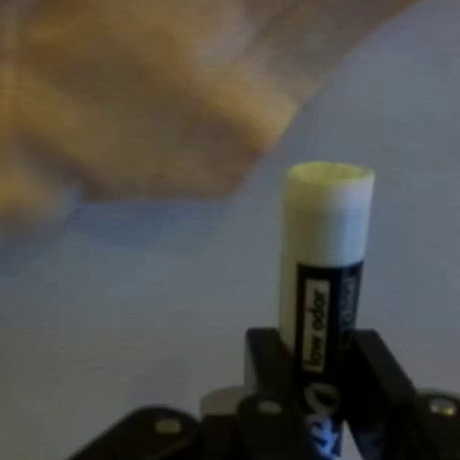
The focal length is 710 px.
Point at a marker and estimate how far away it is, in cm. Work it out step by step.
Location: (326, 199)
Opposite edges: (280, 303), (356, 312)
Apparent size = √((356 - 280)² + (312 - 303)²) = 77 px
Real size ≈ 1.7 cm
Depth = focal length × real size / apparent size = 710 × 1.7 / 77 = 15.7 cm
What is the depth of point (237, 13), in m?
0.193
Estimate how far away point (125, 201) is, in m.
0.213
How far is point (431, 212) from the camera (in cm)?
21.7
